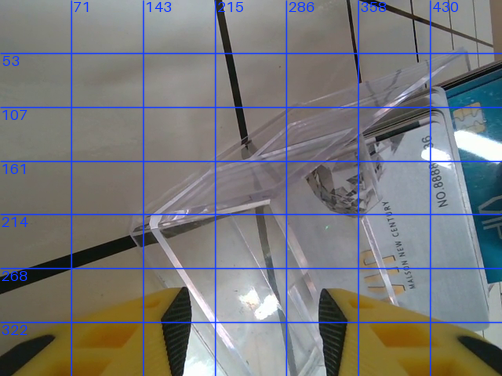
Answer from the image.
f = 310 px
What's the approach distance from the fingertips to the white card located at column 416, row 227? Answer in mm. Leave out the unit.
15
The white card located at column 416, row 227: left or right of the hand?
right
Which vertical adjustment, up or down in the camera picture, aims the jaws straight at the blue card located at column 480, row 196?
up
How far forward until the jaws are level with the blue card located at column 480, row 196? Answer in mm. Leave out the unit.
29
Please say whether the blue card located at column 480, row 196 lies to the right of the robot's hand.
yes
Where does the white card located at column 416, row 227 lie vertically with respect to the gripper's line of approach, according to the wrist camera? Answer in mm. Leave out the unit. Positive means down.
-17
